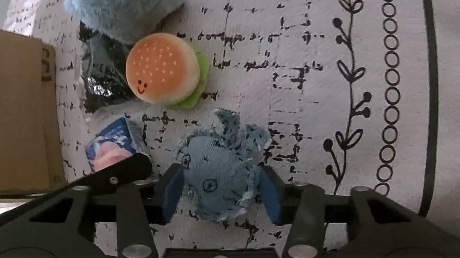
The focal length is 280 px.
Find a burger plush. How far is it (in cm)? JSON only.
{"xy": [162, 73], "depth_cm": 17.8}
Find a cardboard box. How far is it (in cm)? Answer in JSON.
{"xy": [13, 115], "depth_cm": 24.5}
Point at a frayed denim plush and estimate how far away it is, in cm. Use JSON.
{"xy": [222, 175], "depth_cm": 13.1}
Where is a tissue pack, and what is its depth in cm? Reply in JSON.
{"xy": [114, 145], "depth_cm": 19.5}
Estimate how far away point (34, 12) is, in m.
0.404
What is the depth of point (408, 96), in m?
0.136
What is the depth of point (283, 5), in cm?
17.9
